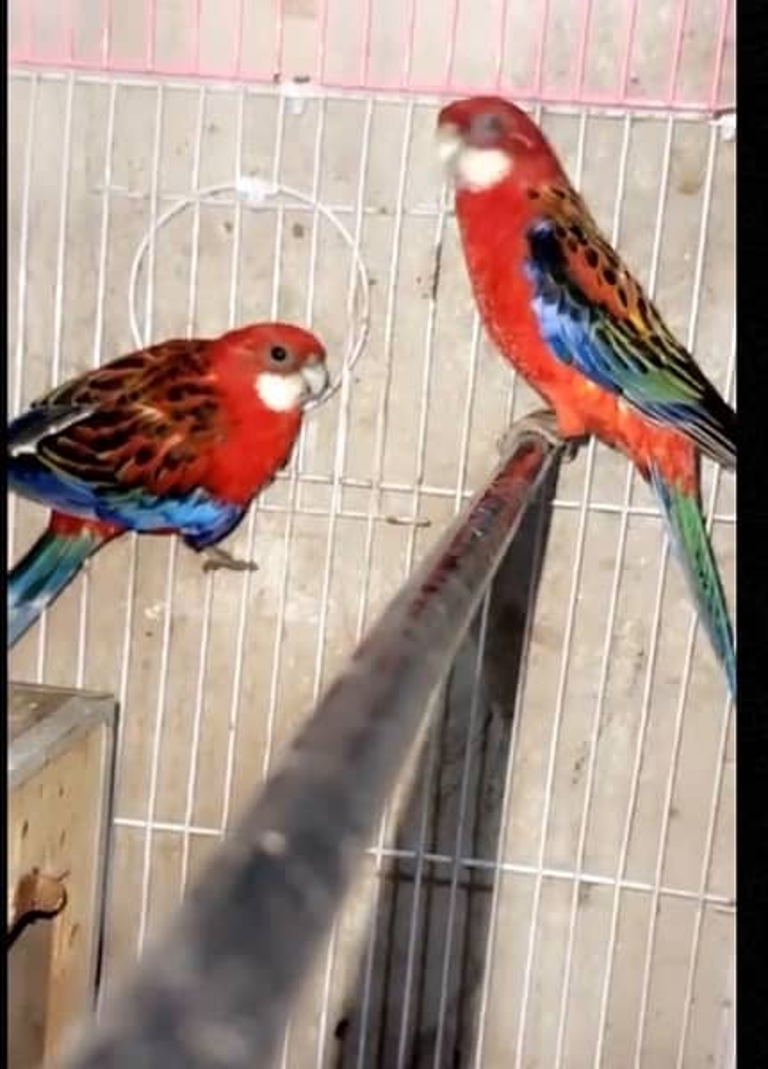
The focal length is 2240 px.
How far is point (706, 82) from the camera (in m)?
0.885
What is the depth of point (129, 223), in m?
0.921
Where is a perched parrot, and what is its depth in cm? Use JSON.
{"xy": [583, 326], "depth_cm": 88.6}
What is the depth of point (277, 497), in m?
0.932
